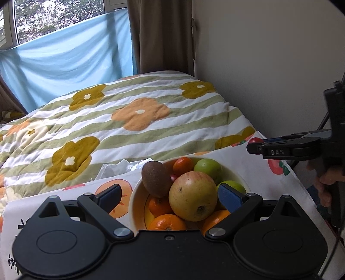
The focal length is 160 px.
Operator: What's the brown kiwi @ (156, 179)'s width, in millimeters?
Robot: To grasp the brown kiwi @ (156, 179), the gripper must open about 44 mm.
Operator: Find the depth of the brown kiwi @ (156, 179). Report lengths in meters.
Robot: The brown kiwi @ (156, 179) has a depth from the camera of 0.241 m.
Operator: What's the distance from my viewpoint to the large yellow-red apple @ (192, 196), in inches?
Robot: The distance from the camera to the large yellow-red apple @ (192, 196) is 7.9 in.
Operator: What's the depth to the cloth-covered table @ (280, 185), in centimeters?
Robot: Relative to the camera, the cloth-covered table @ (280, 185) sits at a depth of 27.1 cm.
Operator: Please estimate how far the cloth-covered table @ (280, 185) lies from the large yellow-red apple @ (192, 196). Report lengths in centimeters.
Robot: As the crow flies, the cloth-covered table @ (280, 185) to the large yellow-red apple @ (192, 196) is 21.4 cm.
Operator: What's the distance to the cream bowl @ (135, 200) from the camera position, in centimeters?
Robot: The range from the camera to the cream bowl @ (135, 200) is 24.4 cm.
